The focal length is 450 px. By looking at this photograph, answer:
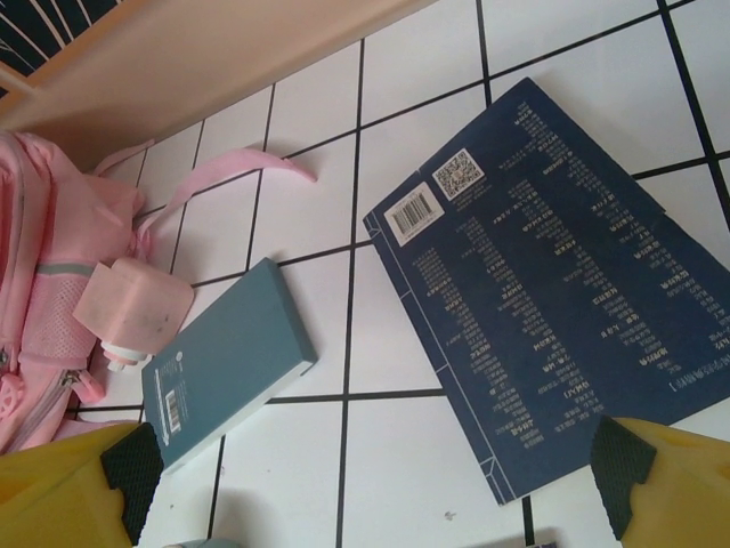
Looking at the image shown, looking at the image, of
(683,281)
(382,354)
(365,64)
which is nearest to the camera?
(683,281)

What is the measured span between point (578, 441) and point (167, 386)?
28.1cm

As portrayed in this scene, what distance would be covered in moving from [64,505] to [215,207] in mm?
369

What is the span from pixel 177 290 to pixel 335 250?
142 mm

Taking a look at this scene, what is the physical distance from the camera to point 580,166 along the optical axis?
22.4cm

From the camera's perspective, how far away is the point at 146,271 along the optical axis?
0.346 metres

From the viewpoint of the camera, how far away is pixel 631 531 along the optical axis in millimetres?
80

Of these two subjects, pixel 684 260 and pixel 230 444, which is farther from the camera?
pixel 230 444

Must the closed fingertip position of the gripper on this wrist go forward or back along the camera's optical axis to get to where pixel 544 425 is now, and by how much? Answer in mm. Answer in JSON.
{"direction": "forward", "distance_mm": 104}

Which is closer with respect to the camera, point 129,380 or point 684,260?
point 684,260

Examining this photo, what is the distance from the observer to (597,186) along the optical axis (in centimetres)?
21.6

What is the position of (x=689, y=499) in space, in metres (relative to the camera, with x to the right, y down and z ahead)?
(0.048, 0.032, 0.066)

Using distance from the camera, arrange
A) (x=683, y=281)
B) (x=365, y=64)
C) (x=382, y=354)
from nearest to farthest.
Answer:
(x=683, y=281) < (x=382, y=354) < (x=365, y=64)

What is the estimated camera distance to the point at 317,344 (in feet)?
0.962

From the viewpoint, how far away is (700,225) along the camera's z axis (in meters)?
0.202

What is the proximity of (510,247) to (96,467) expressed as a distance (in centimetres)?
20.4

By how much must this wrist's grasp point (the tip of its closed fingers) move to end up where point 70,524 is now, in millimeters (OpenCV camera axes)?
(-47, 3, -25)

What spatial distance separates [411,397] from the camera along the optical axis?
0.246 m

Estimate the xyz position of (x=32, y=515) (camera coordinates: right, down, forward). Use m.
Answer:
(-0.045, 0.032, 0.061)

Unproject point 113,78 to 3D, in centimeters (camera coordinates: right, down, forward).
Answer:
(-26.9, -21.5, 47.7)

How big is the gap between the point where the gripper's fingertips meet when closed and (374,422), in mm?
166

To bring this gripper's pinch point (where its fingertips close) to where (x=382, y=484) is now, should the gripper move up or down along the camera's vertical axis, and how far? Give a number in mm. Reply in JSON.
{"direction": "down", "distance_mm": 74}

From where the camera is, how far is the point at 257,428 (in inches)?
11.61

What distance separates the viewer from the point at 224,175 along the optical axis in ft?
1.379

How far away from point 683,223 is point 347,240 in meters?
0.191

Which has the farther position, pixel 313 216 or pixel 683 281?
pixel 313 216

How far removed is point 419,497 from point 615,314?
0.128 metres
